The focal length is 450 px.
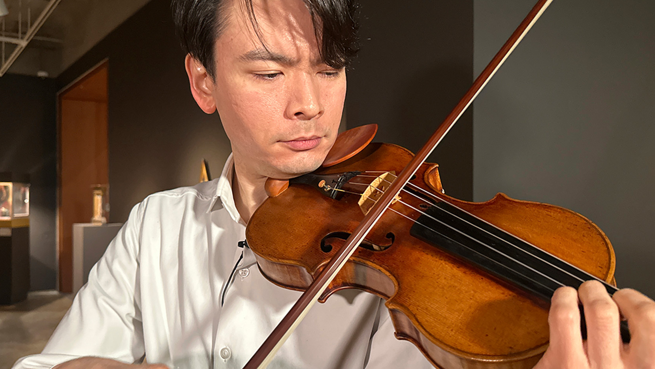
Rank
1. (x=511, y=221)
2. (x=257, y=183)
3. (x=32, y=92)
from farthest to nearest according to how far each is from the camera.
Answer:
(x=32, y=92) → (x=257, y=183) → (x=511, y=221)

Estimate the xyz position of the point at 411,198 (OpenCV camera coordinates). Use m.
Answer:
(0.14, 0.02, 0.74)

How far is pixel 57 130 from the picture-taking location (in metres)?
6.73

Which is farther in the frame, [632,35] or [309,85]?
[632,35]

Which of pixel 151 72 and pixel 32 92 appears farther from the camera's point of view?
pixel 32 92

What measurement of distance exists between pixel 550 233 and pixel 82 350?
0.88 metres

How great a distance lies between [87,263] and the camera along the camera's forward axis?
4413mm

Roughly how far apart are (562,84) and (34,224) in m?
7.25

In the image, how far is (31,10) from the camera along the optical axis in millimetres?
5620

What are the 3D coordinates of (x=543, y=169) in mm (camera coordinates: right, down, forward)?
(591, -42, 1236)

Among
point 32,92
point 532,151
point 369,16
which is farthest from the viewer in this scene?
point 32,92

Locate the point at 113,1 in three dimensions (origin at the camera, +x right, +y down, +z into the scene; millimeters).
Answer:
(-2230, -1908, 4738)

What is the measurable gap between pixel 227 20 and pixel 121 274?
61 cm

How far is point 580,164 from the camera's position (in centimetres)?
125

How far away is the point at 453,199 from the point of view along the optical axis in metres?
0.72

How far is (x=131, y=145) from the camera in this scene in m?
4.31

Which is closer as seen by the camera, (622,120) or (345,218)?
(345,218)

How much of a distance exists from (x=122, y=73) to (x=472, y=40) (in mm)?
4115

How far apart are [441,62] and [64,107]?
678 cm

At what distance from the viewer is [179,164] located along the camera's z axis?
3.51 metres

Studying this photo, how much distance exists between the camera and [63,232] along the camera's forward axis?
654cm

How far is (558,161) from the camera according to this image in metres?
1.24

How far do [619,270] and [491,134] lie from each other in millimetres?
524
